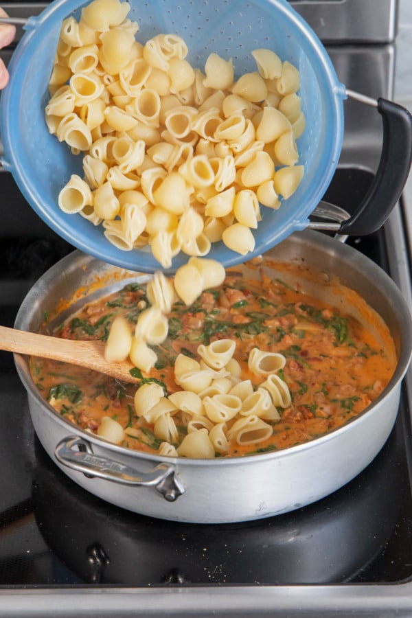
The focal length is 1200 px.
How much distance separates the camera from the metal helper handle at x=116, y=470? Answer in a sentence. It's roughly 843 mm from the lens.
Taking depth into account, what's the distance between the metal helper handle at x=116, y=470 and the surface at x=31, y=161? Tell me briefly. ~277 mm
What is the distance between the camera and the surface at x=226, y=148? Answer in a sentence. Its depth is about 967 mm.
